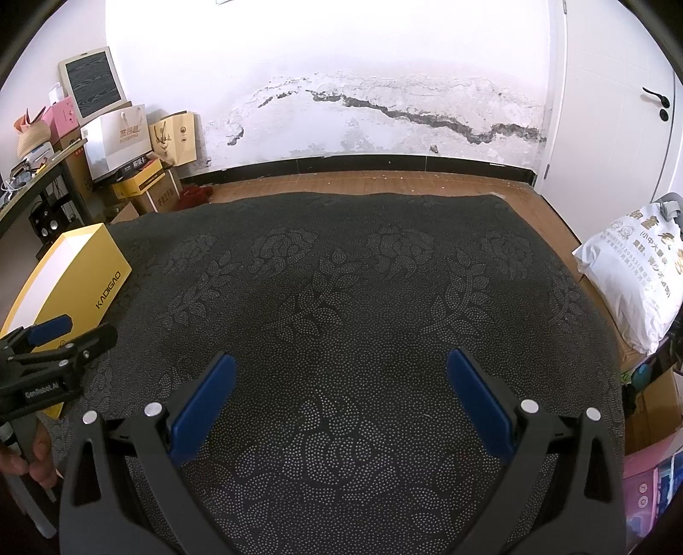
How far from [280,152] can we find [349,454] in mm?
1601

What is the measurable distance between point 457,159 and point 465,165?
0.229ft

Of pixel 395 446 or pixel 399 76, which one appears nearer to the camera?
pixel 395 446

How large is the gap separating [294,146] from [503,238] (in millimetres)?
1399

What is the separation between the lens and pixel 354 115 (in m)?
1.254

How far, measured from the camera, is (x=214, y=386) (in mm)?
85

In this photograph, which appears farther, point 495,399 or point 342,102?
point 342,102

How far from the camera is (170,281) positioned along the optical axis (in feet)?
1.056

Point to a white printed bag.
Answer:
(632, 282)

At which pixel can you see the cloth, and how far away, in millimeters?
[342,278], 304 millimeters

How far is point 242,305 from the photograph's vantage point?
28.6cm

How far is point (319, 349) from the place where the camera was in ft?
0.798

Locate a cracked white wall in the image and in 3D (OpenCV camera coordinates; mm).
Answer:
(384, 107), at (229, -951, 1205)

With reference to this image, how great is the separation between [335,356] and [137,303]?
303mm

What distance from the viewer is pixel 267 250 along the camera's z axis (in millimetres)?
347

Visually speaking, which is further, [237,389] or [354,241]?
[354,241]

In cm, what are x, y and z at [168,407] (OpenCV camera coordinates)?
(-5.6, 4.1, 6.3)

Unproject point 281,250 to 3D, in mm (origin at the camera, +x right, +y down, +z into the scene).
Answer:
(-84, -39, 345)

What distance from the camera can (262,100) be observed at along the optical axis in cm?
118.0

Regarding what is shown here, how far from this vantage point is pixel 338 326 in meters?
0.259
